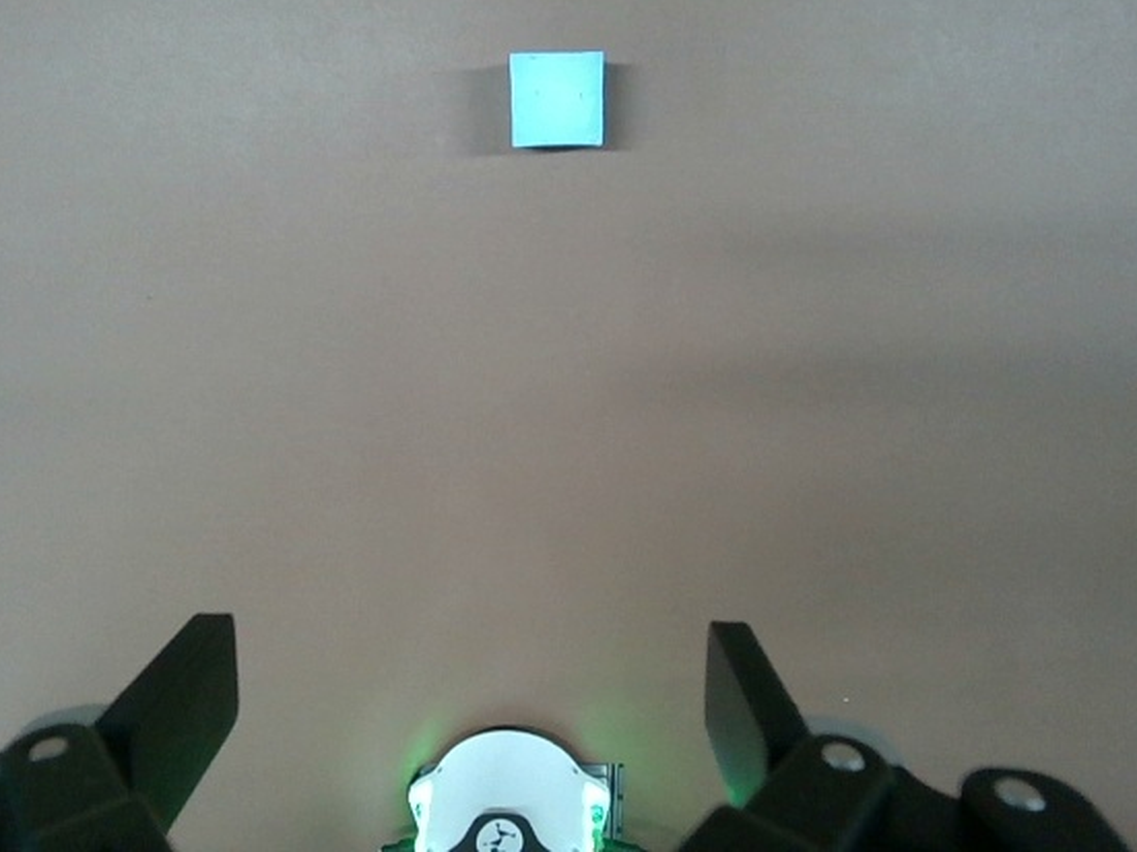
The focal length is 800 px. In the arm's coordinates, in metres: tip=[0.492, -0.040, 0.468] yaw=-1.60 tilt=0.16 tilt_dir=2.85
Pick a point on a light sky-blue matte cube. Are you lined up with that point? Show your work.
Light sky-blue matte cube: at (554, 83)
Going straight down, the gripper lands at: (533, 299)
Offset right in the picture ≈ 0.018 m
Offset up in the picture ≈ 0.153 m
Picture right, in the arm's axes = (cos(yaw), sin(yaw)) = (cos(-1.60), sin(-1.60)) = (-0.029, -1.000)
Picture up, in the arm's axes = (-sin(yaw), cos(yaw)) = (1.000, -0.029)
Move = offset right × picture right + offset up × picture up = 0.018 × (-0.029, -1.000) + 0.153 × (1.000, -0.029) = (0.152, -0.022) m
Target = tip + move = (0.492, -0.040) + (0.152, -0.022) = (0.644, -0.062) m
Length of the move = √(0.152² + (-0.022)²) = 0.154 m
Lined up (within 0.02 m)? 0.154 ≥ 0.02, so no
